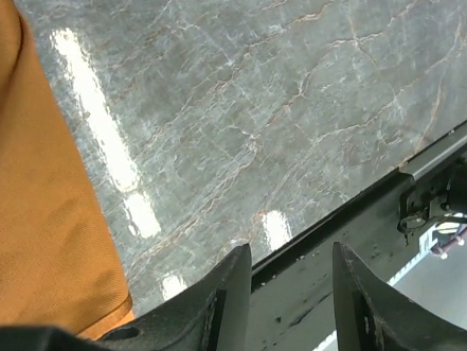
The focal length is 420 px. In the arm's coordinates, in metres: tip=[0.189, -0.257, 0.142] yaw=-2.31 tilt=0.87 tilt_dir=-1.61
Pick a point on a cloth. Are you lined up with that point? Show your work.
Cloth: pixel (33, 256)
Going straight down, the gripper lands at: (138, 172)
Offset right in the image: about -0.064 m
Offset up in the image: about -0.026 m
Image right, in the arm's axes = (cos(yaw), sin(yaw)) = (cos(-2.31), sin(-2.31)) = (-0.674, -0.739)
Image up, in the arm's axes = (-sin(yaw), cos(yaw)) = (0.739, -0.674)
Move = offset right * image right + offset up * image up = -0.064 * (-0.674, -0.739) + (-0.026) * (0.739, -0.674) = (0.024, 0.065) m
Goal = tip + move = (0.189, -0.257) + (0.024, 0.065) = (0.213, -0.192) m
Length of the move = sqrt(0.024^2 + 0.065^2) = 0.069 m
Lined up (within 0.02 m)? 0.069 >= 0.02, so no
